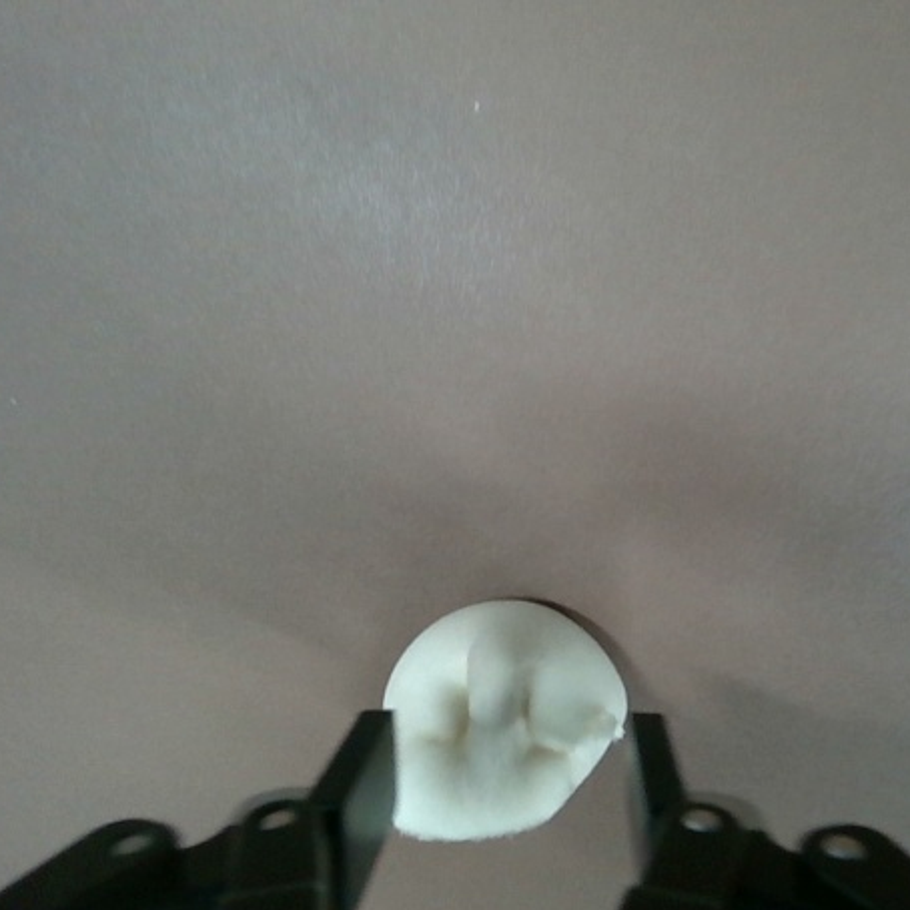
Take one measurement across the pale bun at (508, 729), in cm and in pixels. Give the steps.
Actual size ≈ 5.3 cm
Endpoints: (497, 600), (517, 833)
Apparent size = √((517 − 497)² + (833 − 600)²) = 234 px
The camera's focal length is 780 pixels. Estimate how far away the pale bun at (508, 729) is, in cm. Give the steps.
Depth = focal length × actual size ÷ apparent size = 780 × 5.3 ÷ 234 = 17.7 cm
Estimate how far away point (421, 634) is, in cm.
19.2
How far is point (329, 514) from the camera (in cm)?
19.5
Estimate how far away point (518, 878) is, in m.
0.21
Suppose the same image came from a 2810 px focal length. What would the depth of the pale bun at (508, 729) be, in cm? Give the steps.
Depth = focal length × actual size ÷ apparent size = 2810 × 5.3 ÷ 234 = 63.6 cm
